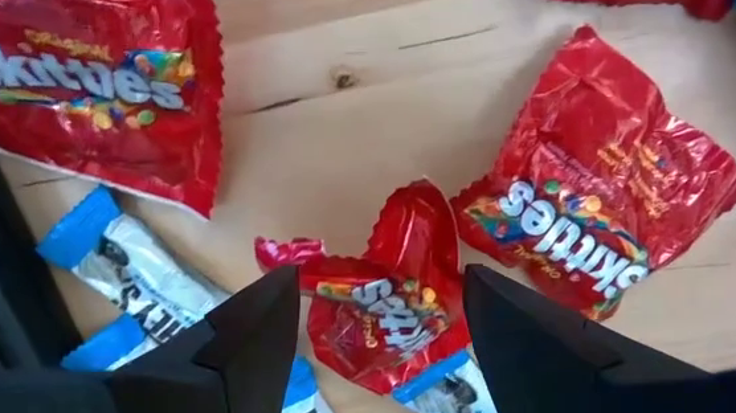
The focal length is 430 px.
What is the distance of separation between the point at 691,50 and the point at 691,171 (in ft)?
0.13

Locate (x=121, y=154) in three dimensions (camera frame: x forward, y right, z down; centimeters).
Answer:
(12.5, -7.4, -1.6)

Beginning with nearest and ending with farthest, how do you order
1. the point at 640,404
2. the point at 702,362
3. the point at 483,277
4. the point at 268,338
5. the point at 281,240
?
the point at 640,404 < the point at 268,338 < the point at 483,277 < the point at 281,240 < the point at 702,362

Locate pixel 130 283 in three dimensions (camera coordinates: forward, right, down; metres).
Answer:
(0.141, -0.081, 0.026)

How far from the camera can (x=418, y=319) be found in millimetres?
125

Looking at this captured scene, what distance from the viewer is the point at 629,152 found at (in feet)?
0.41

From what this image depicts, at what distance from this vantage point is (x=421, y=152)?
0.14 meters

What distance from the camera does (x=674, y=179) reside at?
129mm

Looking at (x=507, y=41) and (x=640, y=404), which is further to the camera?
(x=507, y=41)

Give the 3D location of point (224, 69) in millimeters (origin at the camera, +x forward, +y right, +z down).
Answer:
(132, -45, -43)

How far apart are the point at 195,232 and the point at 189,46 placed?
0.06 m

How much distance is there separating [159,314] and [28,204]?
0.06 metres

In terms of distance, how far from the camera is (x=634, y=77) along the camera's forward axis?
0.412ft

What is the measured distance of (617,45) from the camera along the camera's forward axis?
0.441 ft

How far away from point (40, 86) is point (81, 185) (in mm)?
40

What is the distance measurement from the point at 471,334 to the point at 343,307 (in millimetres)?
39

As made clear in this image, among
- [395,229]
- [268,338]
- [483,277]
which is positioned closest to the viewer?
[268,338]

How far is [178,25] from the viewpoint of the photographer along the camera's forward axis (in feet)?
0.35

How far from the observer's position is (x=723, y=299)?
0.16m

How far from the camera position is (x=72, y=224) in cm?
13.5

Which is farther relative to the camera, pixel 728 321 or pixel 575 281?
pixel 728 321

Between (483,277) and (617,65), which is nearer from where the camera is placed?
(483,277)

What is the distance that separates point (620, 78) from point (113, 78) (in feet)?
0.46
